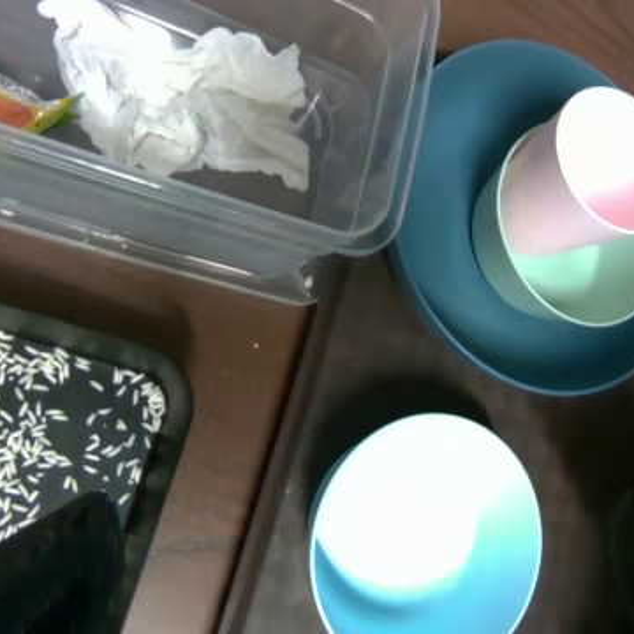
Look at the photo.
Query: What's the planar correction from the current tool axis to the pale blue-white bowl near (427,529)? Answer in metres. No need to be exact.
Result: right: 0.03, down: 0.17
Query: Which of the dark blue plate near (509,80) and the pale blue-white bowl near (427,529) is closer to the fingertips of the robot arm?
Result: pale blue-white bowl
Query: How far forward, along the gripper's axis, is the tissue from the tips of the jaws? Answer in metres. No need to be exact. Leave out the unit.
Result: 0.21
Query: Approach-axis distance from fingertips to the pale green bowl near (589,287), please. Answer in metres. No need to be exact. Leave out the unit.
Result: 0.25
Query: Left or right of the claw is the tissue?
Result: left
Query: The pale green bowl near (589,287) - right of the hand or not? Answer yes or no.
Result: Yes
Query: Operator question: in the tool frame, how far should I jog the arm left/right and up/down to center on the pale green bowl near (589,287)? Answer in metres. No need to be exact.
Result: right: 0.14, down: 0.06
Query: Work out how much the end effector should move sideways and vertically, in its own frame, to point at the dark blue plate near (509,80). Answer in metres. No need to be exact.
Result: right: 0.09, up: 0.05
